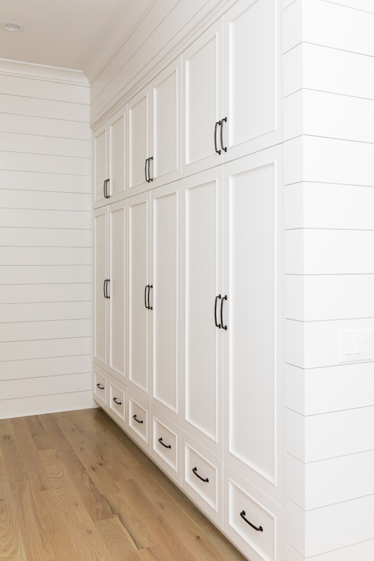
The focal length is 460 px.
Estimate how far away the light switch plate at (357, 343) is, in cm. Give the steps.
Endpoints: (339, 345), (372, 345)
True size ≈ 10.9 cm
Size in the image = 372 − 339 = 33 px
Distance = focal length × true size ÷ size in the image = 460 × 10.9 ÷ 33 = 151.9 cm
